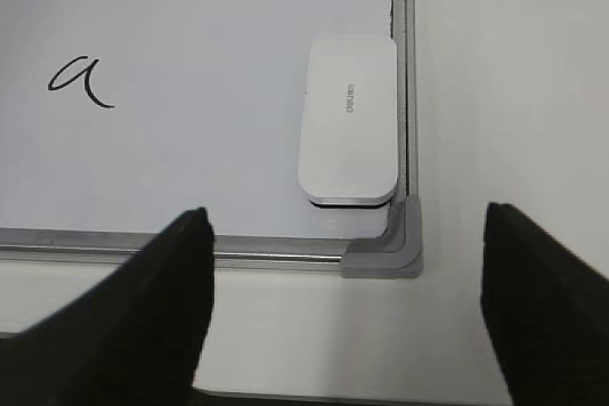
1. Sideways, where's the glossy white rounded-rectangular eraser located at x=348, y=122 compared to the fingertips? Tell me briefly.
Looks like 7 mm to the right.
2. What forward advance puts the fingertips level with the glossy white rounded-rectangular eraser located at x=348, y=122? Tell me briefly.
Estimated 262 mm.
